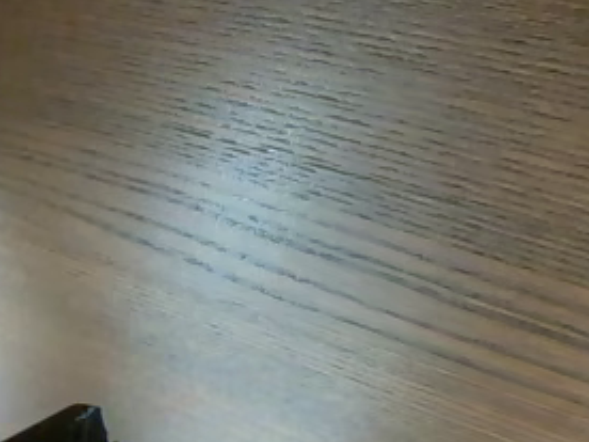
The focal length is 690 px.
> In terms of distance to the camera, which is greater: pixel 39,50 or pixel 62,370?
pixel 62,370
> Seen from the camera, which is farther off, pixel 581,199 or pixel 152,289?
pixel 152,289
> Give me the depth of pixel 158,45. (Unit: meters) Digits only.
0.157
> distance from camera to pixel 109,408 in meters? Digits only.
0.302
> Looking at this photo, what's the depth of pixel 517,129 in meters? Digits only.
0.118
